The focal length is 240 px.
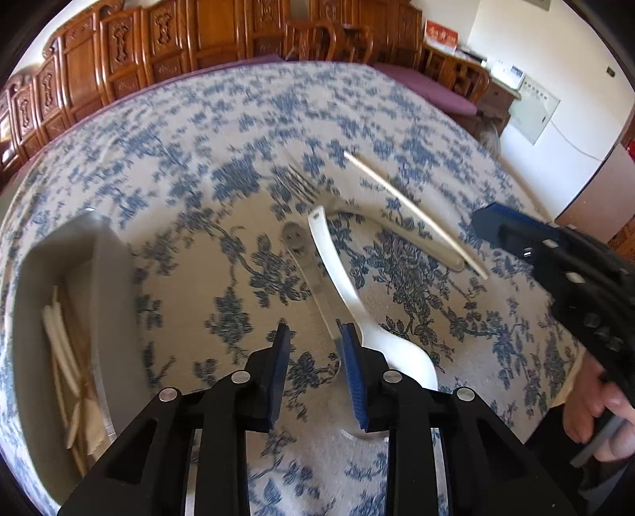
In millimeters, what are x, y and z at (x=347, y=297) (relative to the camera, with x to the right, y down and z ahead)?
(18, 17, 147)

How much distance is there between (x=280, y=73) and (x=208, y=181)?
389 millimetres

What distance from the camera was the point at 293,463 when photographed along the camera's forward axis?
0.111 m

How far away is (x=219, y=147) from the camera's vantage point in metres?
0.238

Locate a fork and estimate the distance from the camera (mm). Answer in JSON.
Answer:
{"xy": [306, 187], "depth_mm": 216}

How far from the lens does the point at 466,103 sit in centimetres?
77.3

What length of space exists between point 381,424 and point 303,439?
0.080m

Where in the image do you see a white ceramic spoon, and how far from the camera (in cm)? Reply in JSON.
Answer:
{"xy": [337, 278], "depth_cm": 15.1}

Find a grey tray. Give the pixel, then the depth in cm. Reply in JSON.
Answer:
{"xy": [107, 286], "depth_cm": 10.8}

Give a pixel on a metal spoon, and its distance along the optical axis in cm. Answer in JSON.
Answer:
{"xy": [306, 262], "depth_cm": 17.7}

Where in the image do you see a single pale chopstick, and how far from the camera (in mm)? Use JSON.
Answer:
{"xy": [414, 209], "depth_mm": 214}

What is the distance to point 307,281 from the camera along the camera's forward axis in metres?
0.170

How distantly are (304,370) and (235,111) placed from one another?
0.344 meters

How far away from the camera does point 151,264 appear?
0.533ft

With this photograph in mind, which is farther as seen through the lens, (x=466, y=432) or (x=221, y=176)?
(x=221, y=176)

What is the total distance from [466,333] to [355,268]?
104 millimetres

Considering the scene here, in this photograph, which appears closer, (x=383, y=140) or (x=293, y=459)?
(x=293, y=459)

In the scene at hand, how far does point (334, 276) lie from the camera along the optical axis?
0.153 metres

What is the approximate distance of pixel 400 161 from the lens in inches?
10.08

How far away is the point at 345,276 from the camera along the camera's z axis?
0.494ft

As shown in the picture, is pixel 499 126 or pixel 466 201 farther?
pixel 499 126

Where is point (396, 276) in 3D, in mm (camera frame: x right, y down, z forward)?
(60, 5, 179)
